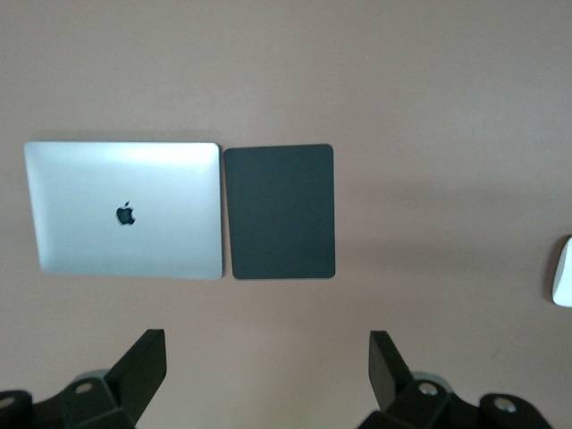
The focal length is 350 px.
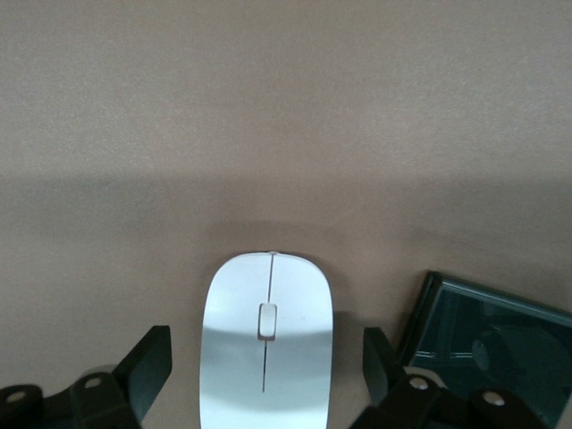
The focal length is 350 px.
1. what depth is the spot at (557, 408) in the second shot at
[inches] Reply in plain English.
The photo places the spot at (557, 408) in the second shot at a depth of 5.9 in.
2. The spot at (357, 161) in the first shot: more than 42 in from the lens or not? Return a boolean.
false
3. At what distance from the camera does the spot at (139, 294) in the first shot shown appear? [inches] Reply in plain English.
From the lens, the spot at (139, 294) in the first shot shown is about 22.5 in away.
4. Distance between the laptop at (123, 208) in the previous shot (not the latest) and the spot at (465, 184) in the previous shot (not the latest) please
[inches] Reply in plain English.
The estimated distance from the spot at (465, 184) in the previous shot (not the latest) to the laptop at (123, 208) in the previous shot (not the latest) is 20.5 in.
